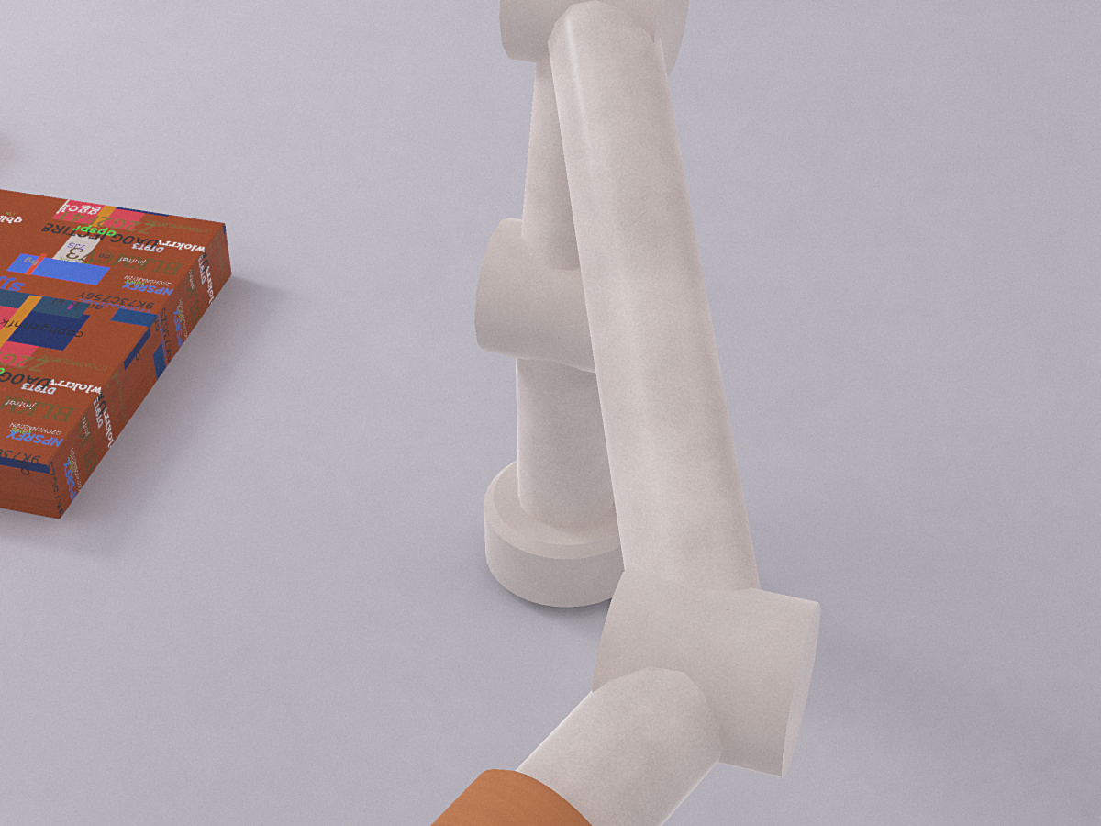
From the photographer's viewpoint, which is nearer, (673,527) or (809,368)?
(673,527)

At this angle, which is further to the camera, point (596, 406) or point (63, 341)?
point (63, 341)

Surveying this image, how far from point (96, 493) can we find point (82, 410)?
38 millimetres

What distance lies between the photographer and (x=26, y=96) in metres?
1.12

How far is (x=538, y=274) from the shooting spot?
2.298 feet

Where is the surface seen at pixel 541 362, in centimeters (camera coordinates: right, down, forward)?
(-0.3, -1.9, 72.2)

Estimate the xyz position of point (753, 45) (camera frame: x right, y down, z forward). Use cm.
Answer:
(12.5, -22.6, 116.7)

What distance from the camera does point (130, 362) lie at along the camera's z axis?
872 mm

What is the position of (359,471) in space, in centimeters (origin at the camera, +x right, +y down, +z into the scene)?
(-8.6, 2.6, 85.3)

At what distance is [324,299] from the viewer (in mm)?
957

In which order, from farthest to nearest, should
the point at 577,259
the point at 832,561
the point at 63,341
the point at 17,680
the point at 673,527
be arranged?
1. the point at 63,341
2. the point at 832,561
3. the point at 17,680
4. the point at 577,259
5. the point at 673,527

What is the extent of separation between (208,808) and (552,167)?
0.881 ft

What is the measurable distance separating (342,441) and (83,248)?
17.7 centimetres

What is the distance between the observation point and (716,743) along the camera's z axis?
538 mm

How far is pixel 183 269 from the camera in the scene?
3.021 ft

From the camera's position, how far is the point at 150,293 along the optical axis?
90.5 centimetres

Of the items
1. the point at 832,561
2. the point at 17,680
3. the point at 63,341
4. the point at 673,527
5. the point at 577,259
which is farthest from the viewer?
the point at 63,341

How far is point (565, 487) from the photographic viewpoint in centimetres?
75.8

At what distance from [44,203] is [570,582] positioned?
375mm

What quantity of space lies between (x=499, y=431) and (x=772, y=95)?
34.8cm

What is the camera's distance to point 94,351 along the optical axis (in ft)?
2.85

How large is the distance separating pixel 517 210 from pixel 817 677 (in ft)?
1.20

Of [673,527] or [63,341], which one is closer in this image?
[673,527]
